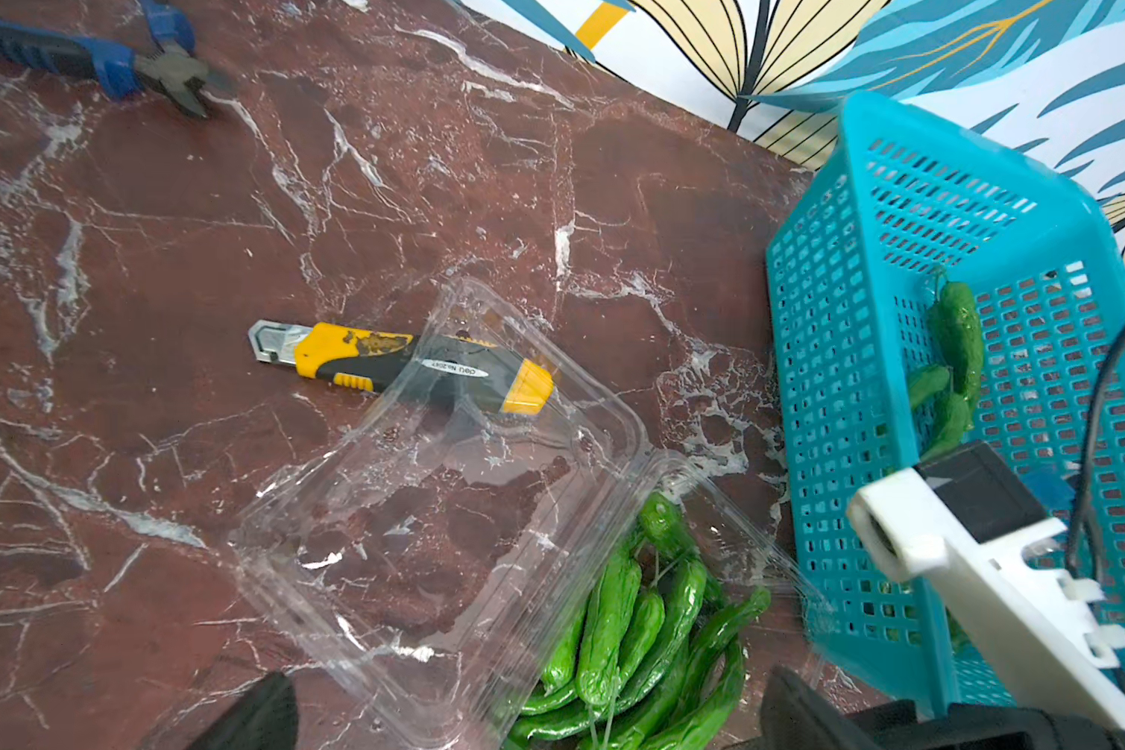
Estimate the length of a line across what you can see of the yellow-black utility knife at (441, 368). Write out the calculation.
True span ~ 16.1 cm
Edges: (249, 337), (553, 387)
Apparent span = sqrt((553 - 249)**2 + (387 - 337)**2) = 308 px
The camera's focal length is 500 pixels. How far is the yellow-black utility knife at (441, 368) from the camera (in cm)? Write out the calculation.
Distance = focal length * true span / apparent span = 500 * 16.1 / 308 = 26.1 cm
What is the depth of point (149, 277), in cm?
25.0
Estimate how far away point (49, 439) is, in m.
0.221
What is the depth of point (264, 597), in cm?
23.2
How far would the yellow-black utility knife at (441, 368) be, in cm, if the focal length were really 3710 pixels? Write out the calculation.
Distance = focal length * true span / apparent span = 3710 * 16.1 / 308 = 193.9 cm
